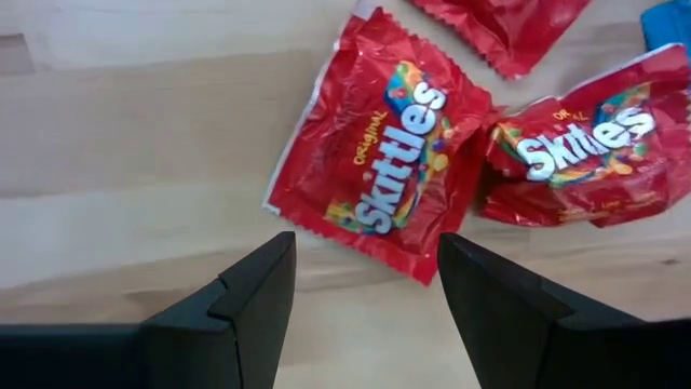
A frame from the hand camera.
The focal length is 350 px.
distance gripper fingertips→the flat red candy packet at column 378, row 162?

0.032 m.

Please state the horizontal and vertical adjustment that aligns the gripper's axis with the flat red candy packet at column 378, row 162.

Right by 0.002 m; up by 0.022 m.

